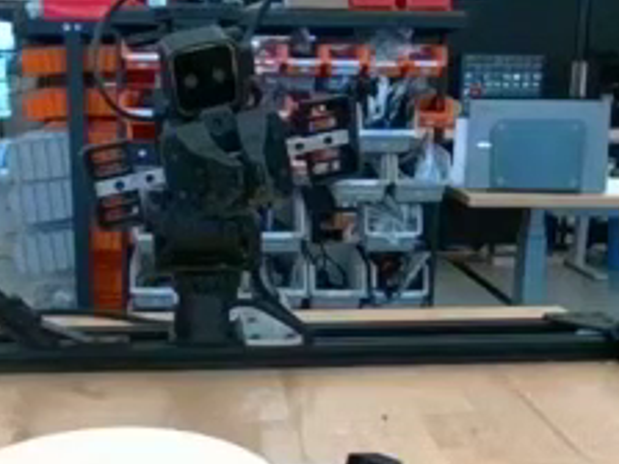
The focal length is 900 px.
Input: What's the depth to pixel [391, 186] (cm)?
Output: 236.7 cm.
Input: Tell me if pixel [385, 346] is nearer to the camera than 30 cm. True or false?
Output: False.
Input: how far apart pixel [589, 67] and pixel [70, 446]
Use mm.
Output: 3693 mm.
